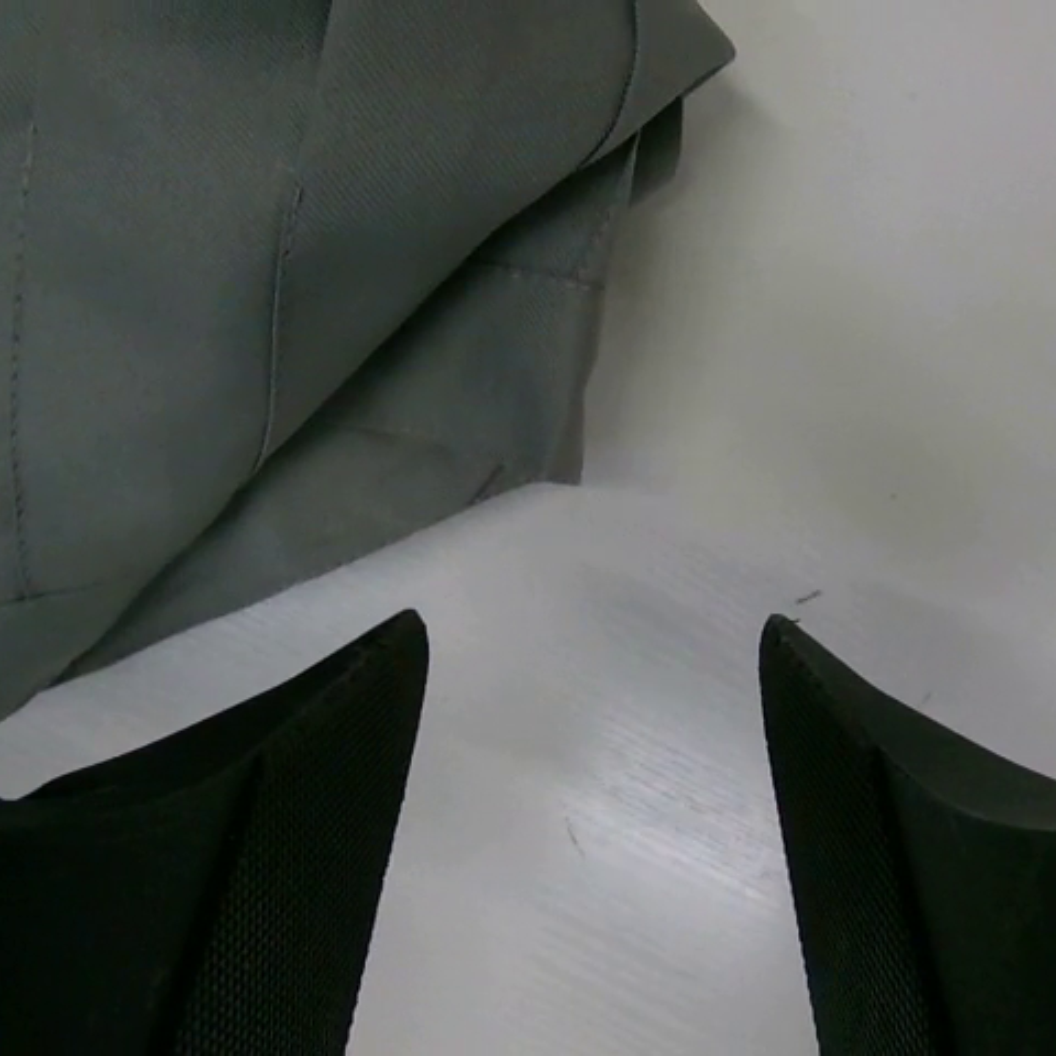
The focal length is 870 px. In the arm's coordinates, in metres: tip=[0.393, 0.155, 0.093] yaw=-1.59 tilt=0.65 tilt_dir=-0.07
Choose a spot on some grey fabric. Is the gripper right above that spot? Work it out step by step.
Grey fabric: at (256, 262)
Spot straight below the gripper: (592, 526)
Gap right in the image ~ -0.055 m
Gap up in the image ~ 0.062 m
Image right, in the arm's axes = (cos(yaw), sin(yaw)) = (cos(-1.59), sin(-1.59)) = (-0.019, -1.000)
Image up, in the arm's axes = (-sin(yaw), cos(yaw)) = (1.000, -0.019)
Move = gap right * image right + gap up * image up = -0.055 * (-0.019, -1.000) + 0.062 * (1.000, -0.019) = (0.063, 0.054) m
New position = tip + move = (0.393, 0.155) + (0.063, 0.054) = (0.456, 0.209) m
Distance to move = sqrt(0.063**2 + 0.054**2) = 0.083 m
Lined up (within 0.02 m)? 0.083 >= 0.02, so no
